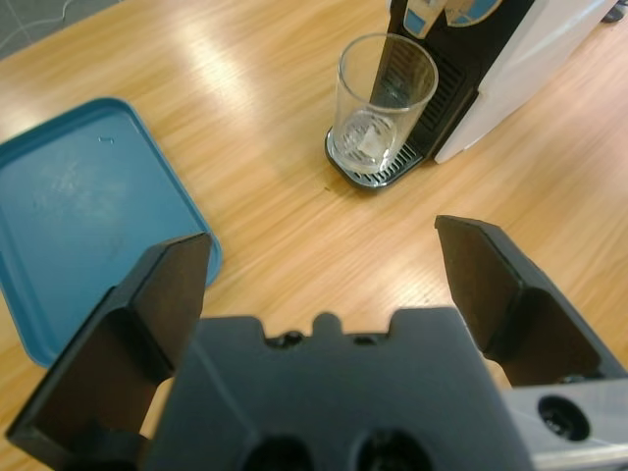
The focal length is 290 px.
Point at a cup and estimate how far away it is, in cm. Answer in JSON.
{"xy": [387, 74], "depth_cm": 25.1}
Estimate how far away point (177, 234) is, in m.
0.271
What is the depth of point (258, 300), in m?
0.262
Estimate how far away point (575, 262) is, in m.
0.296
